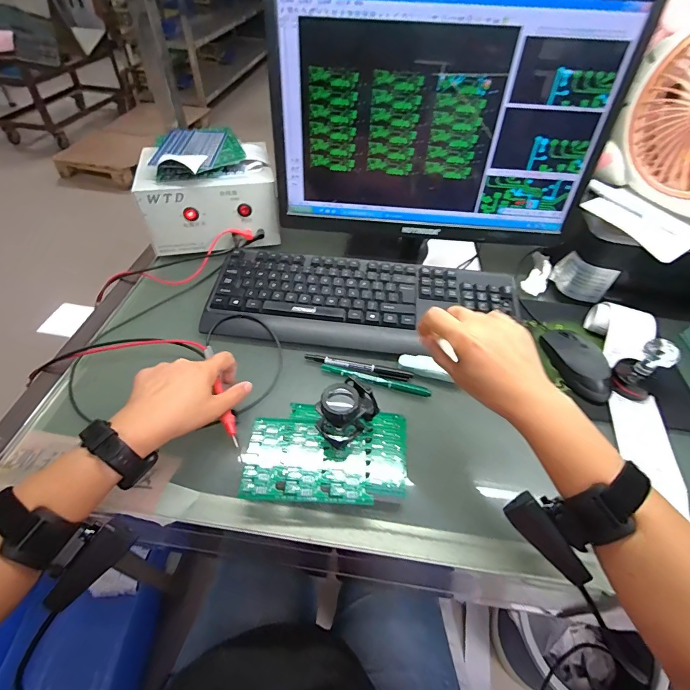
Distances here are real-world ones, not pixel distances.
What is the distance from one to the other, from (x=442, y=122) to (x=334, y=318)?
11.39 inches

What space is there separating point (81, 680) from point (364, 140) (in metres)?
1.162

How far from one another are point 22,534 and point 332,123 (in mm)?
537

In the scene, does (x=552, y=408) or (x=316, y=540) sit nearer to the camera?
(x=552, y=408)

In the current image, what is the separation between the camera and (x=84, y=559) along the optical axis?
0.312m

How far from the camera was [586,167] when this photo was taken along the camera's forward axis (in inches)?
20.00

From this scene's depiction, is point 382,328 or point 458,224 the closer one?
point 382,328

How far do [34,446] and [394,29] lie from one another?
1.166 m

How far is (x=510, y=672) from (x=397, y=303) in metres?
0.825

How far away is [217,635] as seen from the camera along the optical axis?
1.595 ft

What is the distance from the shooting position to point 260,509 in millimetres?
381

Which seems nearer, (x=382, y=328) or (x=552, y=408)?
(x=552, y=408)

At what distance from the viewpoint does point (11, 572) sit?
283 mm

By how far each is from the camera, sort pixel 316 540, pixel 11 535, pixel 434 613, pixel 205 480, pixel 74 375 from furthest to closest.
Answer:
pixel 434 613 → pixel 74 375 → pixel 205 480 → pixel 316 540 → pixel 11 535

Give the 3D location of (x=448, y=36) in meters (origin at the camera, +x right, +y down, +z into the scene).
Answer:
(0.262, -0.781, 0.964)

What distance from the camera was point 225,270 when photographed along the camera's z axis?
1.845 ft

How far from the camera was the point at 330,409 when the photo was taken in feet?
1.209

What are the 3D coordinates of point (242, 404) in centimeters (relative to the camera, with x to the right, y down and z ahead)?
(-12.0, 7.0, 44.7)

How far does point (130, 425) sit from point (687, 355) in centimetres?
70.8

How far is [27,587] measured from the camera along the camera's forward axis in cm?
29.0

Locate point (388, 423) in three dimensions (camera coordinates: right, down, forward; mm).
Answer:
(47, 87, 418)

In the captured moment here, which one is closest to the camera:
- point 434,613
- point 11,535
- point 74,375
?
point 11,535

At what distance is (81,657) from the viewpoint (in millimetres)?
814
